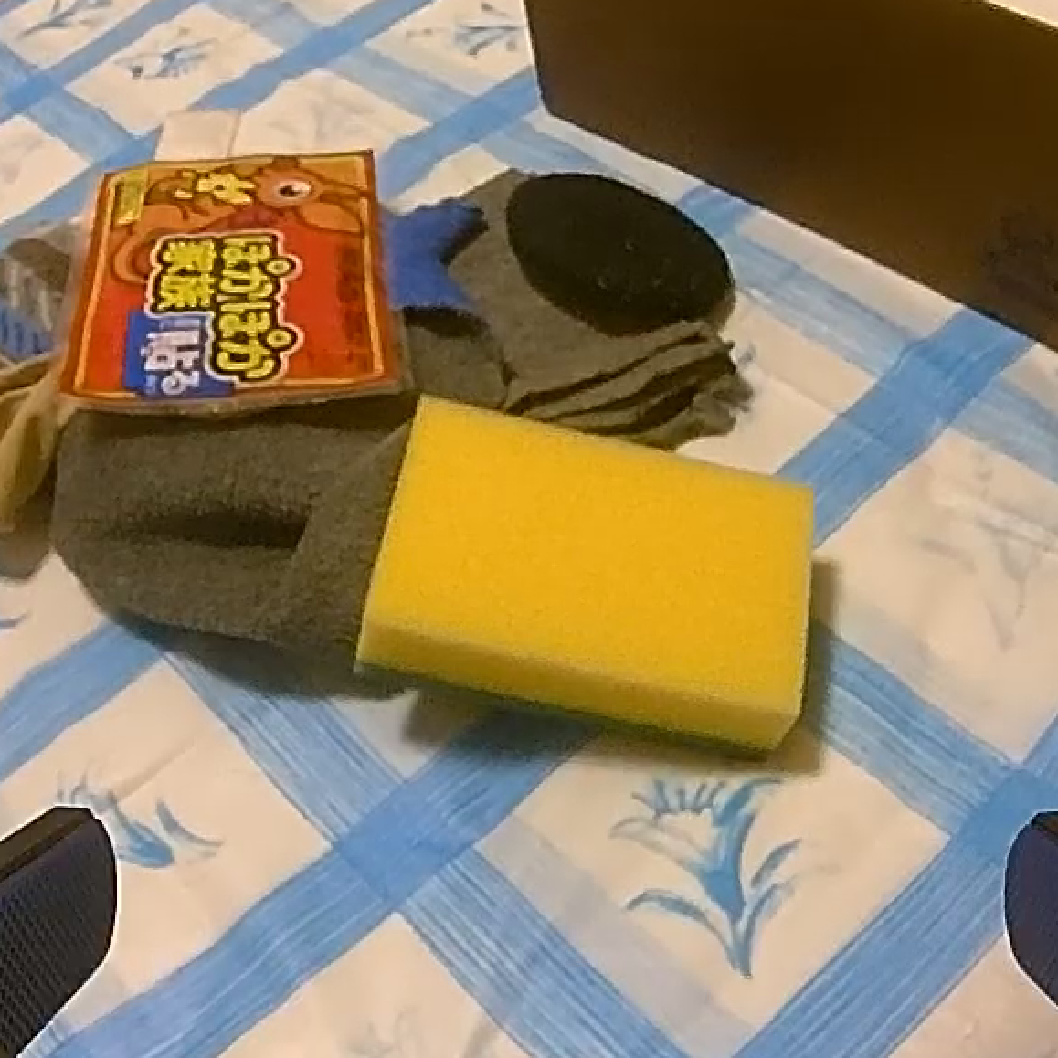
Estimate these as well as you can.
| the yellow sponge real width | 7.2 centimeters |
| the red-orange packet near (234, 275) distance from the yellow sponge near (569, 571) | 17.5 centimeters |
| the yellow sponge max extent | 10.9 centimeters |
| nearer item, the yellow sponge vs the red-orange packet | the yellow sponge |
